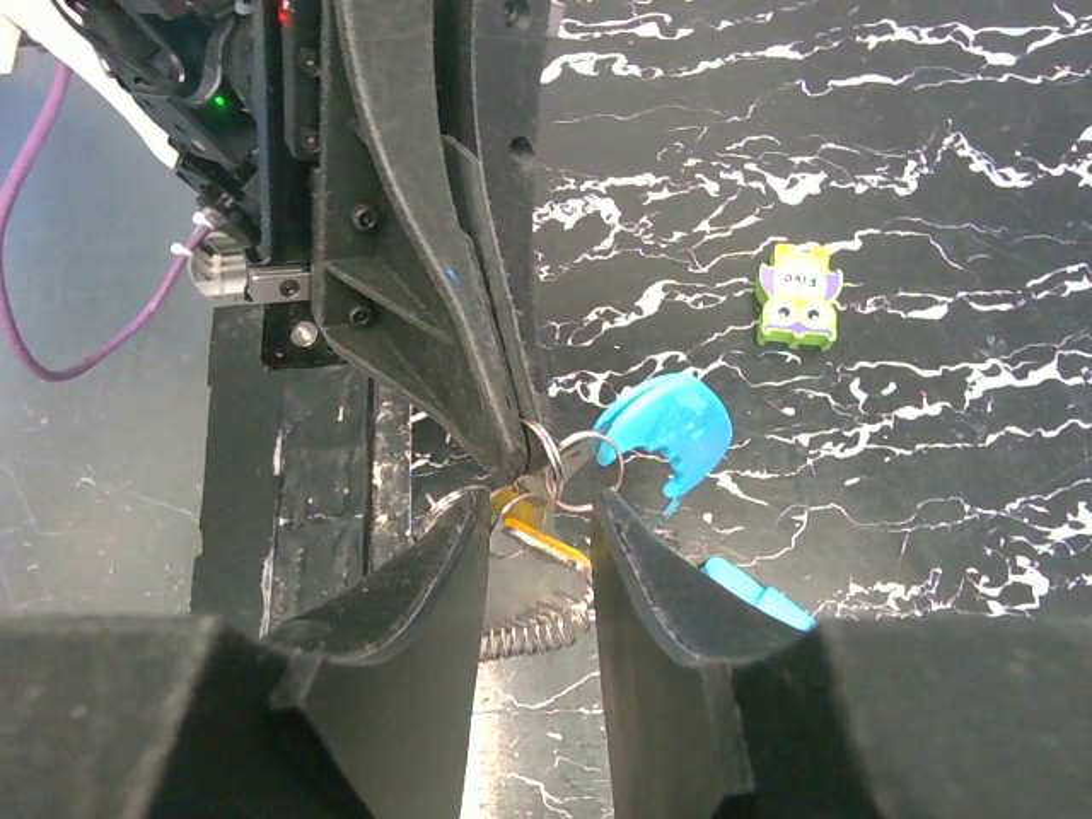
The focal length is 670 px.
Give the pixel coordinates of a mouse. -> Can't see any mouse
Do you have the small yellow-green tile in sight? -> Yes
